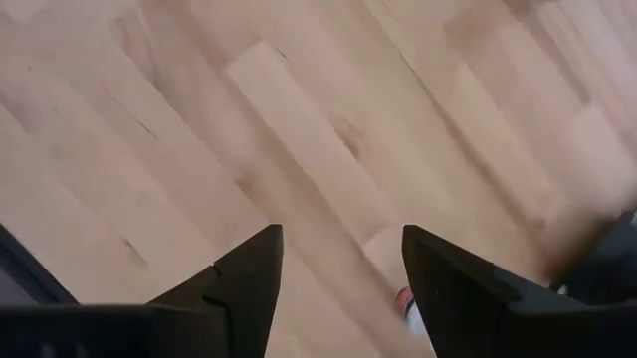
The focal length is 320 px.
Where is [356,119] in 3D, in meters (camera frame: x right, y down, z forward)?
(0.033, -0.053, 0.280)

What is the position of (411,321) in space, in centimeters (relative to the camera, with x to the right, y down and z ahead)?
(8.4, 12.7, 29.0)

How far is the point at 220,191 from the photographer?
261 millimetres

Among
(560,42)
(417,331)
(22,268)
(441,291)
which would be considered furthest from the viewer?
(560,42)

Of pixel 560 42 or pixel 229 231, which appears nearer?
pixel 229 231

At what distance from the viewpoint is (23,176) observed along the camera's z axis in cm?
23.7

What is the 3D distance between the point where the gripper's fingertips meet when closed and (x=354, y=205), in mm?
172

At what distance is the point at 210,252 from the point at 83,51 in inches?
7.17

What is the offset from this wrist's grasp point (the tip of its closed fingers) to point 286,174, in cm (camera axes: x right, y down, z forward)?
(-3.7, -2.4, 16.1)

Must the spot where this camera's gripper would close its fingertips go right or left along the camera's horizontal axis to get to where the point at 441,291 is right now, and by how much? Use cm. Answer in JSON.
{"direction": "right", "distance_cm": 2.0}

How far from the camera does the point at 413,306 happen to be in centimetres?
29.1

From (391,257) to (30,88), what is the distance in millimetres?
315

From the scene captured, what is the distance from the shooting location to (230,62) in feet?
0.856

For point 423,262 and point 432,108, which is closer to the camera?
point 423,262

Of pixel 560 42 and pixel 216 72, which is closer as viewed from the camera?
pixel 216 72

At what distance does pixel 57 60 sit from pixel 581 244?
49.3 cm

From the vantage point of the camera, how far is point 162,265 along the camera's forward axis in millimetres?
254

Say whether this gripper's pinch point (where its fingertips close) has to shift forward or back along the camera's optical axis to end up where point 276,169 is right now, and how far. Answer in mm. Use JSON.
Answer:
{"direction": "forward", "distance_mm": 159}

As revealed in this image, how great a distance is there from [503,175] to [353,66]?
0.573ft

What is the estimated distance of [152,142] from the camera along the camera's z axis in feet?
0.826

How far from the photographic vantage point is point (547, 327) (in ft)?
0.160

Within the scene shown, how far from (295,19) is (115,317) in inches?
10.97

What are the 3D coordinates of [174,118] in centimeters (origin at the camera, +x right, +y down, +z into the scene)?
(-11.4, -4.9, 25.4)

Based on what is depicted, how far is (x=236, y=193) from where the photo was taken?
263mm

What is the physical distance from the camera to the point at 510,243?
0.307 meters

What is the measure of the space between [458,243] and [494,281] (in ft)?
0.827

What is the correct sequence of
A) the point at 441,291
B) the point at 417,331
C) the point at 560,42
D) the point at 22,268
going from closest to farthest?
the point at 441,291
the point at 22,268
the point at 417,331
the point at 560,42
